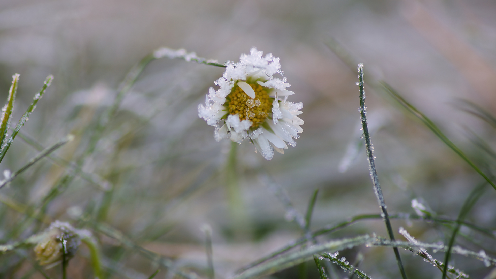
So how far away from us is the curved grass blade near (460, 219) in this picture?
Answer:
0.050 metres
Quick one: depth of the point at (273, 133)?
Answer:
0.050 metres
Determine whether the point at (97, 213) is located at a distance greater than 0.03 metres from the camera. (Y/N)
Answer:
Y
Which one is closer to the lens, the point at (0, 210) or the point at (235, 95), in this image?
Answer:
The point at (235, 95)
